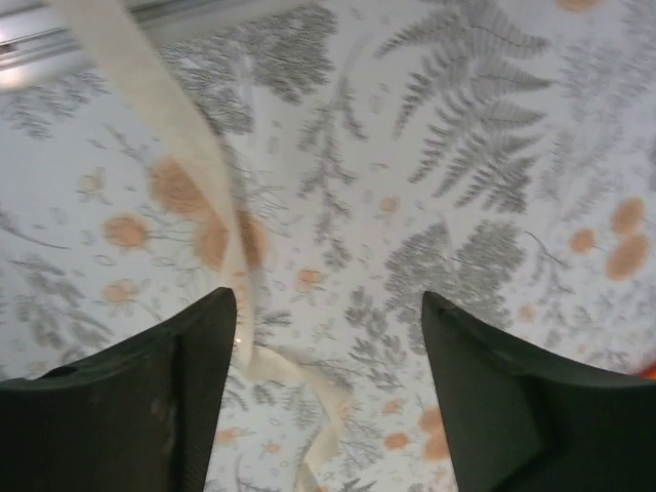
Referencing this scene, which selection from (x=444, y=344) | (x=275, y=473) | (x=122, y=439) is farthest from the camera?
(x=275, y=473)

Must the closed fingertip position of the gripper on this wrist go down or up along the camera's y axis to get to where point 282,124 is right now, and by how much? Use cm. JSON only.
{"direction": "up", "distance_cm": 8.2}

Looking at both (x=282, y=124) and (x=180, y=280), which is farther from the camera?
(x=180, y=280)

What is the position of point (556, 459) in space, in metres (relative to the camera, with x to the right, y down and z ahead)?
(0.037, 0.034, 0.063)

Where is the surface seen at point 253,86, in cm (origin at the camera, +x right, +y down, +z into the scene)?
(-3.4, -7.8, 19.5)

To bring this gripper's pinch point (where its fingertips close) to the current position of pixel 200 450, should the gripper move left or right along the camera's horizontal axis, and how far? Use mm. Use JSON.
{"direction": "left", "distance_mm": 35}

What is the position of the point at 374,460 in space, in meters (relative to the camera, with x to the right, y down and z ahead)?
(0.044, 0.188, 0.351)

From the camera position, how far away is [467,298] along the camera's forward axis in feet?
0.960

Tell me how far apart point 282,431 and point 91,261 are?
0.187m

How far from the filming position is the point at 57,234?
0.203m

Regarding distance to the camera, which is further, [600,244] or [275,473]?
[275,473]

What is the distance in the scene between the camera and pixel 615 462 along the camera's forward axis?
53 mm

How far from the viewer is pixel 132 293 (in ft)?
0.745

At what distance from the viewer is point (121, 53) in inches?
6.94

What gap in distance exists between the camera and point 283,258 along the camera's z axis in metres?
0.241

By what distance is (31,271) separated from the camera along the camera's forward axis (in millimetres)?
208

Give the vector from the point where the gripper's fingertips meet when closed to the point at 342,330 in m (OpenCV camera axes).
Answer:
(0.012, 0.039, 0.127)

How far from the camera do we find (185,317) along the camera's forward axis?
0.371ft

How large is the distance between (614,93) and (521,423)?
0.260m

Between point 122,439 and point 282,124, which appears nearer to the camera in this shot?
point 122,439

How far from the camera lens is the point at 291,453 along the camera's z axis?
0.320m

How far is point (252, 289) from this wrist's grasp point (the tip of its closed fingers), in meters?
0.106

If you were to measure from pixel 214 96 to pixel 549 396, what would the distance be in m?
0.185

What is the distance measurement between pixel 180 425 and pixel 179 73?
0.511ft

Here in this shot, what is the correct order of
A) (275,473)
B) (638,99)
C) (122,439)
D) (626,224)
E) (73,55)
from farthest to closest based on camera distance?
1. (275,473)
2. (626,224)
3. (638,99)
4. (73,55)
5. (122,439)

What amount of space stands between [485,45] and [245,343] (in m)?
0.225

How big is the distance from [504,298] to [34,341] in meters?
0.311
